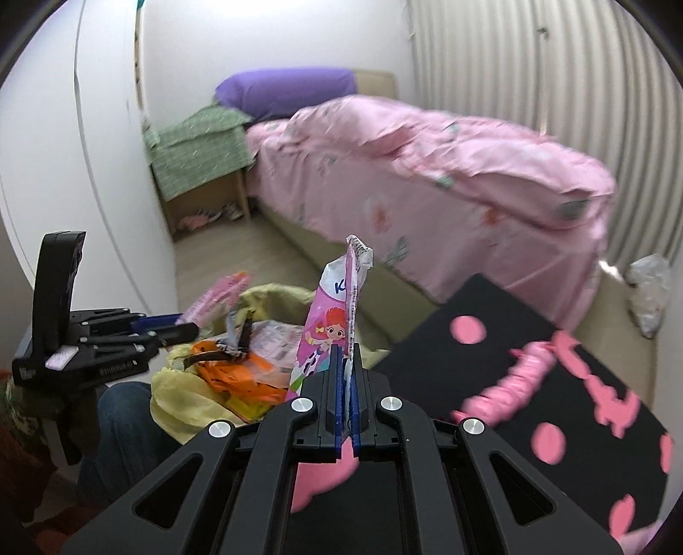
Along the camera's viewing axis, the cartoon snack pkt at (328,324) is 13.6 centimetres out.
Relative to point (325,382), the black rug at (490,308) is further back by 21.7 centimetres.
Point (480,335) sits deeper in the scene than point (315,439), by 20.8 centimetres.
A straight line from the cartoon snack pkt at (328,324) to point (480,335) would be 22.2 centimetres long.
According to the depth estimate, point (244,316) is 32.9 centimetres from the camera.
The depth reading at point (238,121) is 127.4 centimetres.
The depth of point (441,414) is 20.7 centimetres.
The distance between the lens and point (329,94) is 168.4 centimetres.
